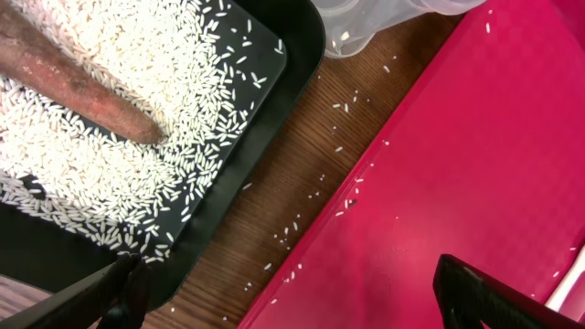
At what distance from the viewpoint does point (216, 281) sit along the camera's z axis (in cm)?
20.1

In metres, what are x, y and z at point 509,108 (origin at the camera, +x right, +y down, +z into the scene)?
(0.181, -0.048, 0.245)

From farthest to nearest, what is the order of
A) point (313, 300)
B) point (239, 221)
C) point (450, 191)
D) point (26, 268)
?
point (450, 191), point (313, 300), point (239, 221), point (26, 268)

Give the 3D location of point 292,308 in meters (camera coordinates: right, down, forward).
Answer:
(0.000, 0.105, 0.216)

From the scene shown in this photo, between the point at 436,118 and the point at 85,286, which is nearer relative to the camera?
the point at 85,286

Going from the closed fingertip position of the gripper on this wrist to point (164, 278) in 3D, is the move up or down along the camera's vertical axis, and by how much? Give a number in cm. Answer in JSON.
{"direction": "down", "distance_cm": 3.1}

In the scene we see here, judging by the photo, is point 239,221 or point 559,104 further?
point 559,104

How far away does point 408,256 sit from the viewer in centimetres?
23.8

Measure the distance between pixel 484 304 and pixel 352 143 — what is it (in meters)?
0.151

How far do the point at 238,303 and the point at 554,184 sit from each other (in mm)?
299

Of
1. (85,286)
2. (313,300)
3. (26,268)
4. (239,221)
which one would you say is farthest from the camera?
(313,300)

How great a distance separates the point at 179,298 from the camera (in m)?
0.196

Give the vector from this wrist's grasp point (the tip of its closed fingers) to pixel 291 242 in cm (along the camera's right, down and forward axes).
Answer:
(-0.1, 2.1, 11.6)

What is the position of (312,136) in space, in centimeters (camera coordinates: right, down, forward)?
(1.3, -2.0, 20.5)

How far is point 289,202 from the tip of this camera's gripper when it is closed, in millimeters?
112

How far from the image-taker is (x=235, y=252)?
202 millimetres

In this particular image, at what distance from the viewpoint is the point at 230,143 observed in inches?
7.38

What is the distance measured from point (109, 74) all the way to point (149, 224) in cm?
8.9

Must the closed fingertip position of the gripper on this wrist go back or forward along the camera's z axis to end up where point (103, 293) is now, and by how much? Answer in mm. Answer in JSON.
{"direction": "back", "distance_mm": 22}

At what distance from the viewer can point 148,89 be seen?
0.168m

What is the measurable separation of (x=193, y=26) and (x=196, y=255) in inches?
5.12

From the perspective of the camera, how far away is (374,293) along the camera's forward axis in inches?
9.21

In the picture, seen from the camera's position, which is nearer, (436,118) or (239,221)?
(239,221)

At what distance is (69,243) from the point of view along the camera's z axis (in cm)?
16.7

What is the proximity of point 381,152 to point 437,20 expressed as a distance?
10.6 centimetres

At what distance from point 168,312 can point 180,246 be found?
0.050 m

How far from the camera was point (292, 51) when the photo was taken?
0.185 metres
